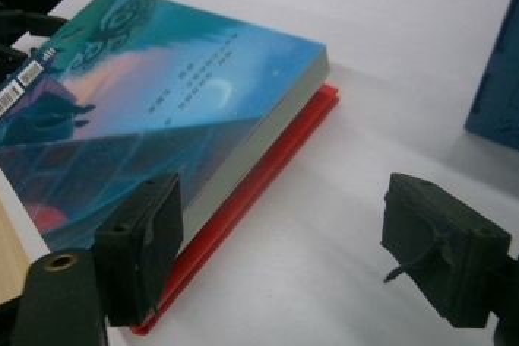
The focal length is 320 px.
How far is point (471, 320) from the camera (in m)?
0.071
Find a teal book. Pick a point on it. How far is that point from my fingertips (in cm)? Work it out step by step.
Where the fingertips would meet: pixel (279, 189), depth ≈ 11.2 cm
Teal book: pixel (164, 86), depth ≈ 18.6 cm
Ahead = object depth - fingertip depth = 18.6 - 11.2 = 7.4 cm
Right of the fingertips ≈ -6.1 cm
Down from the fingertips ≈ -5.6 cm
Total distance = sqrt(ahead^2 + right^2 + down^2) = sqrt(7.4^2 + (-6.1)^2 + (-5.6)^2) = 11.1 cm
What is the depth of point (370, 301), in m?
0.140
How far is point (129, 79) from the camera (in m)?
0.203
